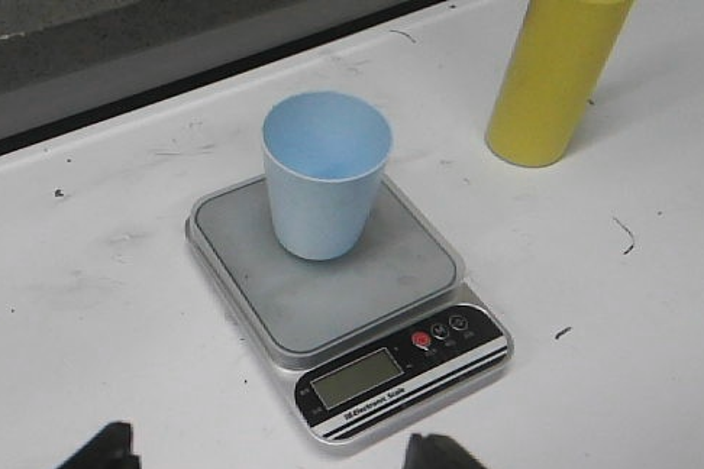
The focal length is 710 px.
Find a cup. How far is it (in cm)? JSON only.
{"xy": [328, 138], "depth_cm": 43.6}
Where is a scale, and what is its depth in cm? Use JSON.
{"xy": [375, 336], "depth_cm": 44.0}
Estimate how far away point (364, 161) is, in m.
0.425
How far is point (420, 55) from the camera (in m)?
0.649
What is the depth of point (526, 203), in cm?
54.1
